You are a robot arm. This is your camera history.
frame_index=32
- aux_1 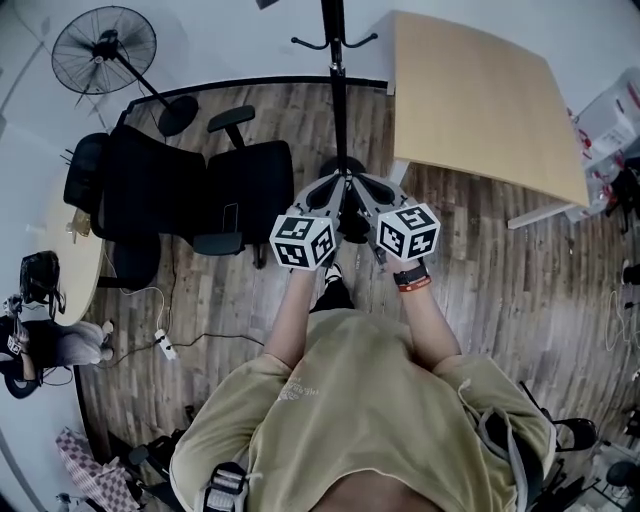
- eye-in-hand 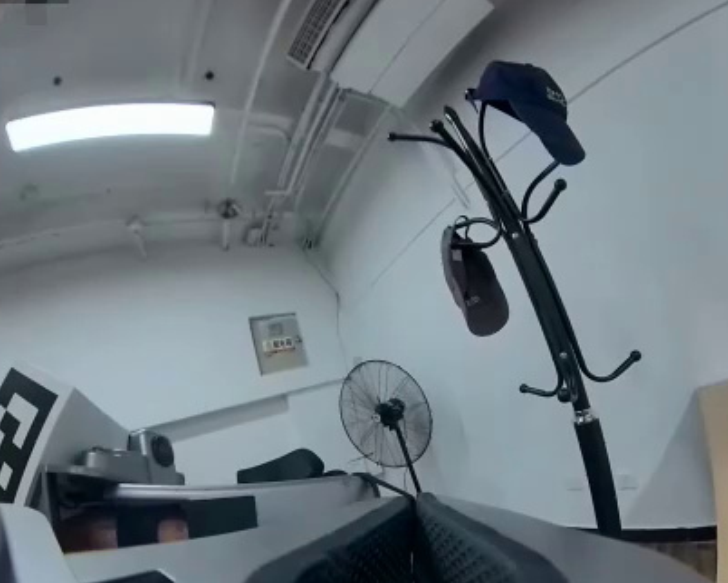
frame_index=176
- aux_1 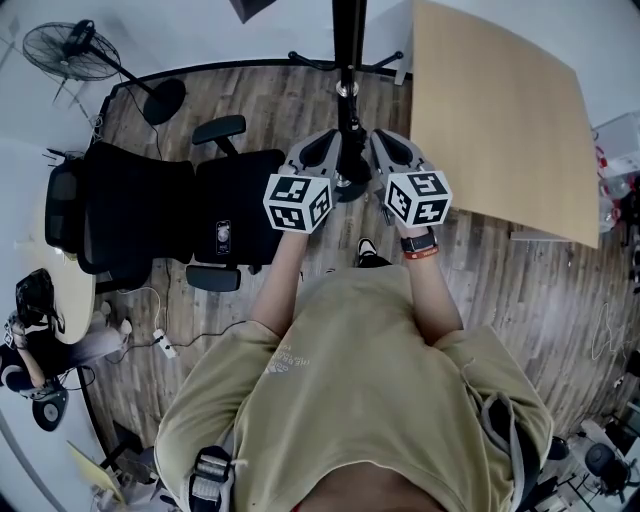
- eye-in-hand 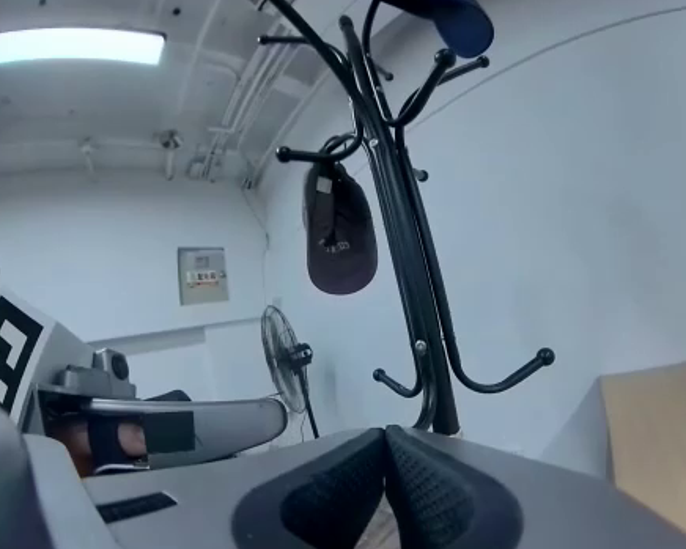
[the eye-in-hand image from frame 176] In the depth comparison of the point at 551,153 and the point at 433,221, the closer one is the point at 551,153.
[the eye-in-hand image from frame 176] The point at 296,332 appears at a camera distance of seven feet.
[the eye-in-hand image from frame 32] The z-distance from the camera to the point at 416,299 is seven feet.
